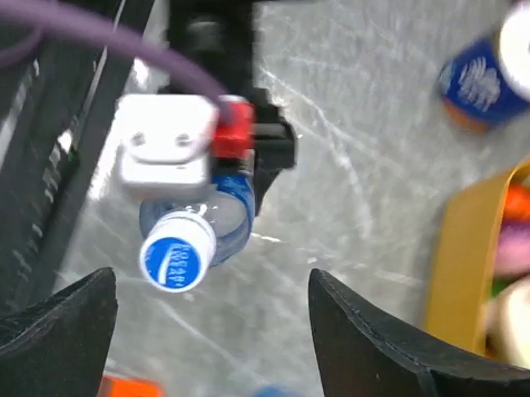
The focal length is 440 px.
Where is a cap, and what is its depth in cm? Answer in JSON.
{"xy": [177, 252], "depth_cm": 18.5}
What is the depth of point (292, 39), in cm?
51.4
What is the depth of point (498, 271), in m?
0.416
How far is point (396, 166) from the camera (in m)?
0.515
